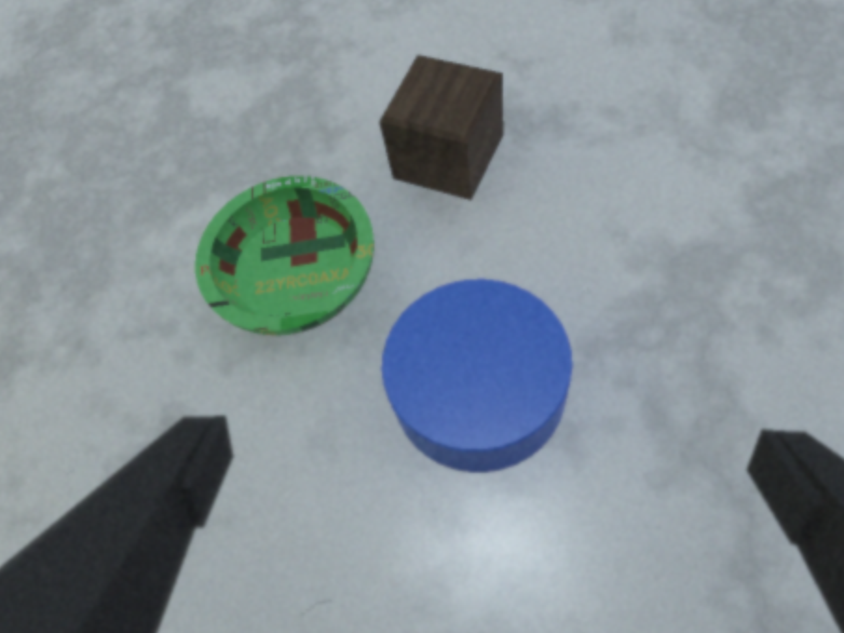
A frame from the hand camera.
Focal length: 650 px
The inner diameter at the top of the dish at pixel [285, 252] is 0.046 metres.
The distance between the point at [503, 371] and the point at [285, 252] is 0.087 metres.
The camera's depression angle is 60°.
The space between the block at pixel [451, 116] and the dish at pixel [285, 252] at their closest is 0.017 metres.
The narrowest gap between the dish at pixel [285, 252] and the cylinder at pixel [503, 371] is 0.019 metres.
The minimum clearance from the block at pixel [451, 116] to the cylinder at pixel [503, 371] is 0.041 metres.
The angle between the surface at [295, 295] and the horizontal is 0°.
